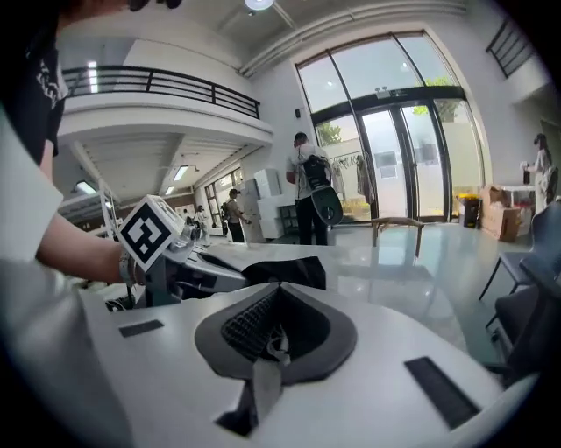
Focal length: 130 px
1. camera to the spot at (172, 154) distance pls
232 centimetres
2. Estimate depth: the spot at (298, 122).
249 centimetres
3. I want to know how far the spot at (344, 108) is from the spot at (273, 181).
224 centimetres
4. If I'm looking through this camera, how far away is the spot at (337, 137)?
238 centimetres
